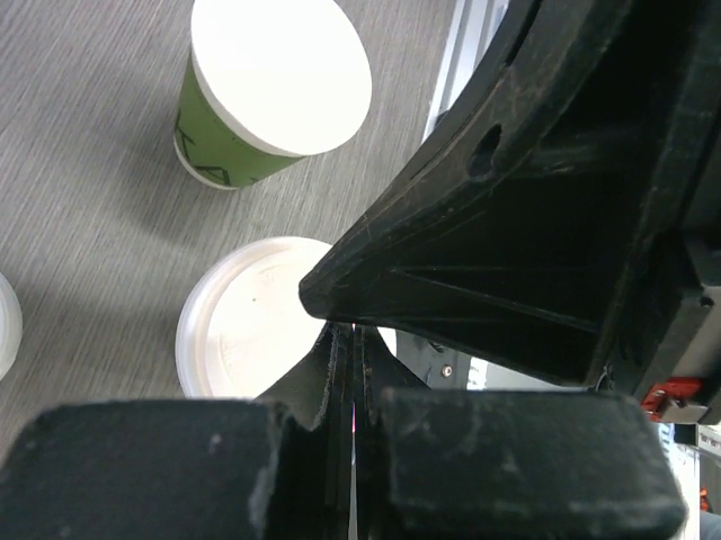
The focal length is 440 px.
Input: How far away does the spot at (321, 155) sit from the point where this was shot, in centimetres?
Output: Maybe 34 centimeters.
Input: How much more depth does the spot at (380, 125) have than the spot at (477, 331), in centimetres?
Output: About 26 centimeters.
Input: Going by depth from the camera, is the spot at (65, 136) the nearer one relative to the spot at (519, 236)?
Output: No.
